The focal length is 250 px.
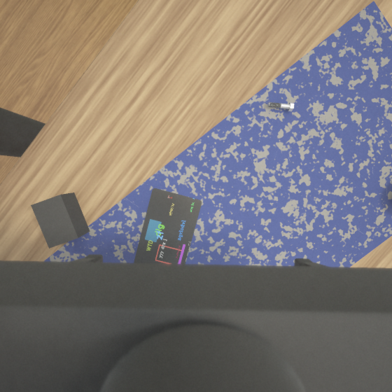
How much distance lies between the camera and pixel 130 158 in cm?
26.1

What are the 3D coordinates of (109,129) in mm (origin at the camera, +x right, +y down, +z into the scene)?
(-89, -69, 258)

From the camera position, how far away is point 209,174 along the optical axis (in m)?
0.262

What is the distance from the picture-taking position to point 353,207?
0.269 m

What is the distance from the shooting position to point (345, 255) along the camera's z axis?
0.273m

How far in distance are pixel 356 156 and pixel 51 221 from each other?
1.033ft

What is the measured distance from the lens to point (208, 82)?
25.6cm

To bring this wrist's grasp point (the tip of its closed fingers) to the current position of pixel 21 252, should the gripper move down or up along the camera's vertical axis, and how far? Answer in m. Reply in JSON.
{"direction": "down", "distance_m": 0.023}

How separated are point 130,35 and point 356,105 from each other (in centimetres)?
24.3

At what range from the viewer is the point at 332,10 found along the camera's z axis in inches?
9.96

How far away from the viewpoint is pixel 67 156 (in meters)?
0.259

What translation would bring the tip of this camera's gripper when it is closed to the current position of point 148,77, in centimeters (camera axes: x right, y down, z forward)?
(-5.0, -15.8, 11.7)

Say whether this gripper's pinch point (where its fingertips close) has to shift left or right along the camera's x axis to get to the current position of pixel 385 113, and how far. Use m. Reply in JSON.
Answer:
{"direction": "right", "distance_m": 0.197}

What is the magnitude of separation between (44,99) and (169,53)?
36.64 inches

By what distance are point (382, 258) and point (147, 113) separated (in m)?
0.301

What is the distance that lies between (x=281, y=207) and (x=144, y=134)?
16.4 cm

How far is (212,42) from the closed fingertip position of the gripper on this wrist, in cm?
22.6

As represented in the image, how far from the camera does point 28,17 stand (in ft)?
3.071

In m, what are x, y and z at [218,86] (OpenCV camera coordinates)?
(0.023, -0.113, 0.257)

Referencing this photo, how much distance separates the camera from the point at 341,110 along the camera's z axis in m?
0.260

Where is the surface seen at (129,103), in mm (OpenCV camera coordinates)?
(-68, -95, 256)

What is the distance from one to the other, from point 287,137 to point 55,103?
99.7 centimetres
